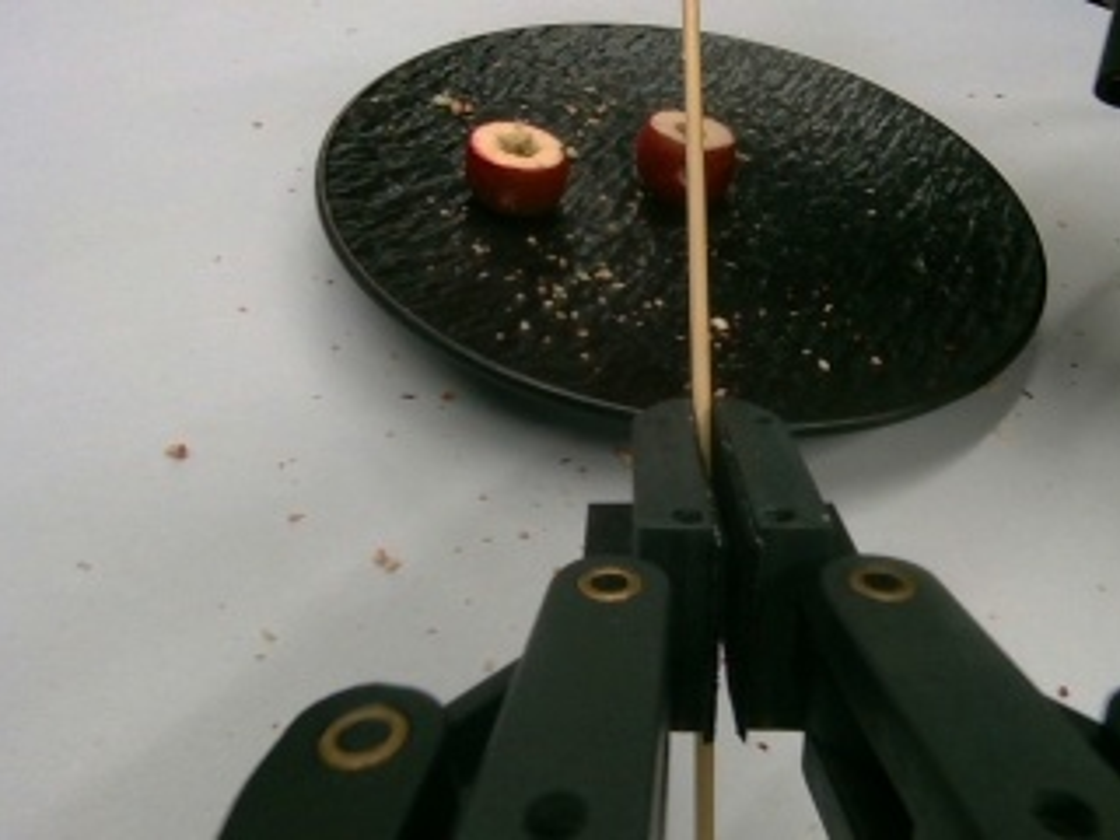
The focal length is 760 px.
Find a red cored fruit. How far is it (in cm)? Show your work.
Pixel: (516, 166)
Edge pixels: (467, 169), (568, 169)
Size in pixels = 568 − 467 = 101 px
Real size ≈ 2.8 cm
Distance from the camera = focal length × real size ÷ size in pixels = 760 × 2.8 ÷ 101 = 21.1 cm
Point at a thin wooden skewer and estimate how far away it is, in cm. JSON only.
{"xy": [701, 435], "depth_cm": 9.8}
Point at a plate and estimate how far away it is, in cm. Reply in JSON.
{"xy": [876, 260], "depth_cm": 22.6}
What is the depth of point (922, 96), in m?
0.34
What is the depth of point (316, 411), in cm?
17.5
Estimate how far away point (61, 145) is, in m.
0.23
